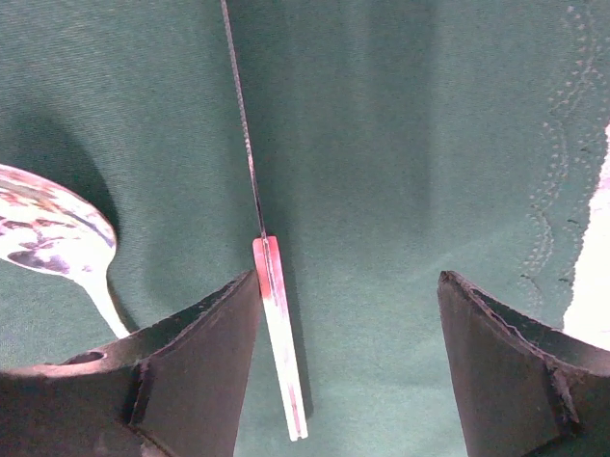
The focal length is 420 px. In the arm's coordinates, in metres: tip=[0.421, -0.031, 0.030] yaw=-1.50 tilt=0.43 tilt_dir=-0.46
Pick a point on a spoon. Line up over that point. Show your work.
Spoon: at (16, 212)
Spot straight below the gripper: (340, 257)
Offset right in the image ≈ -0.092 m
Offset up in the image ≈ 0.039 m
Image right, in the arm's axes = (cos(yaw), sin(yaw)) = (cos(-1.50), sin(-1.50)) = (0.071, -0.997)
Image up, in the arm's axes = (-sin(yaw), cos(yaw)) = (0.997, 0.071)
Move = offset right × image right + offset up × image up = -0.092 × (0.071, -0.997) + 0.039 × (0.997, 0.071) = (0.032, 0.094) m
Target = tip + move = (0.421, -0.031) + (0.032, 0.094) = (0.453, 0.063) m
Length of the move = √(0.032² + 0.094²) = 0.099 m
Lined up before the move (within 0.02 m)? 0.099 ≥ 0.02, so no
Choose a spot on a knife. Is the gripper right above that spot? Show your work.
Knife: at (266, 245)
Spot straight below the gripper: (340, 257)
Offset right in the image ≈ -0.027 m
Offset up in the image ≈ 0.010 m
Image right, in the arm's axes = (cos(yaw), sin(yaw)) = (cos(-1.50), sin(-1.50)) = (0.071, -0.997)
Image up, in the arm's axes = (-sin(yaw), cos(yaw)) = (0.997, 0.071)
Move = offset right × image right + offset up × image up = -0.027 × (0.071, -0.997) + 0.010 × (0.997, 0.071) = (0.008, 0.028) m
Target = tip + move = (0.421, -0.031) + (0.008, 0.028) = (0.429, -0.003) m
Length of the move = √(0.008² + 0.028²) = 0.029 m
Lined up (within 0.02 m)? 0.029 ≥ 0.02, so no
